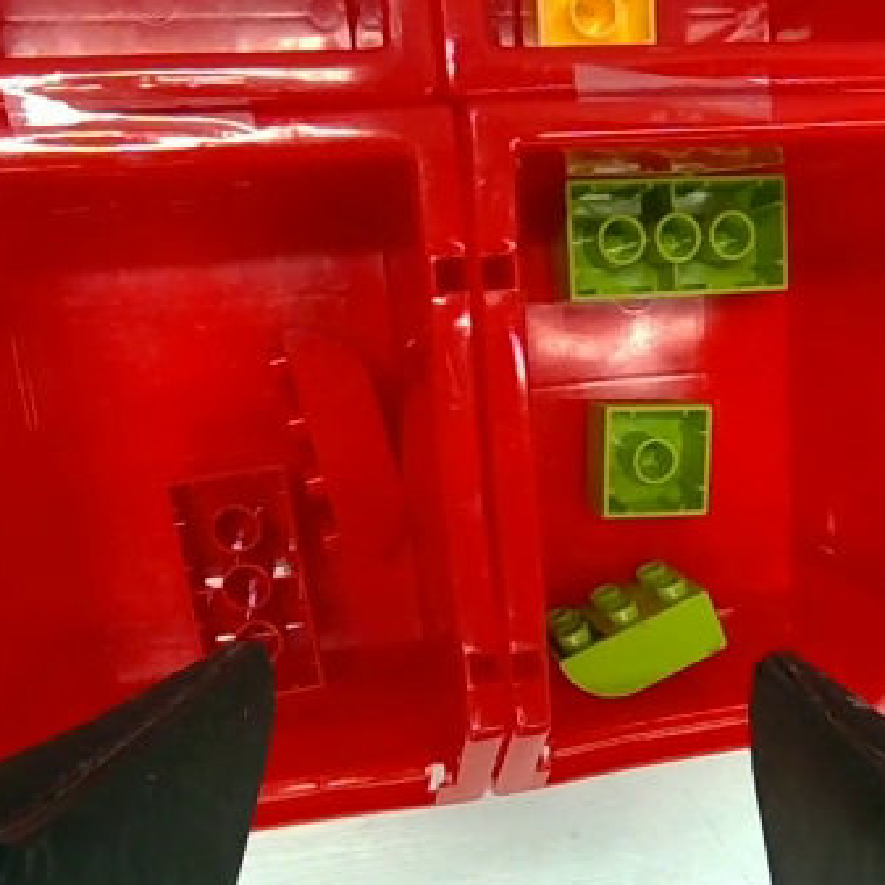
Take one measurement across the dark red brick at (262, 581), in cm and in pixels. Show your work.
Actual size: about 3.0 cm
Endpoints: (193, 593), (302, 575)
Size in pixels = sqrt((302 - 193)^2 + (593 - 575)^2) = 110 px
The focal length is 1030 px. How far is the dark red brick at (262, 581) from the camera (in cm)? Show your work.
Depth = focal length * actual size / size in pixels = 1030 * 3.0 / 110 = 28.1 cm
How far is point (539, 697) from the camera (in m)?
0.24
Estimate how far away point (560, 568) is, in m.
0.31
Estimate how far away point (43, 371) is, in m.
0.26
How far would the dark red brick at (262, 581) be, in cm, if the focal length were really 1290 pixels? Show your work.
Depth = focal length * actual size / size in pixels = 1290 * 3.0 / 110 = 35.2 cm
